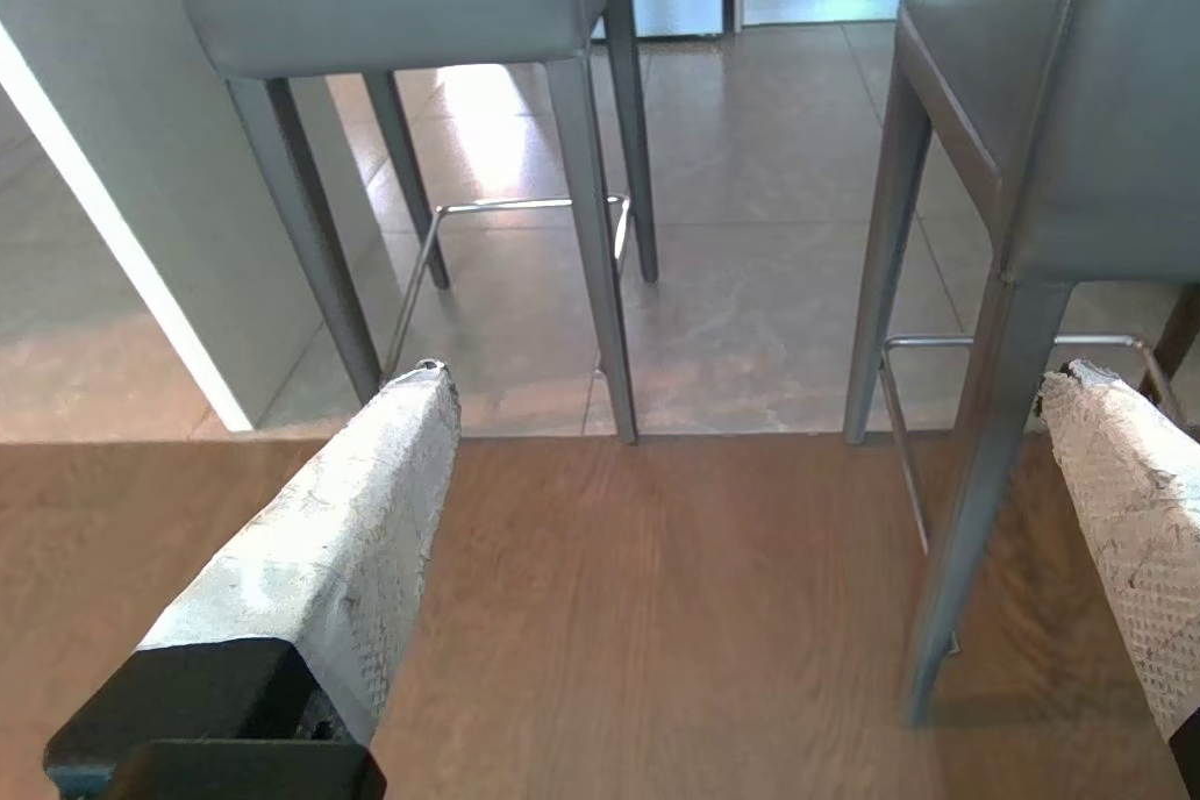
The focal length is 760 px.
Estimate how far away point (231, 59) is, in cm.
70.0
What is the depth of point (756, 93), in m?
1.95
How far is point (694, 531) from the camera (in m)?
0.95
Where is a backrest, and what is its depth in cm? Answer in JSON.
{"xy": [273, 38], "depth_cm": 68.7}
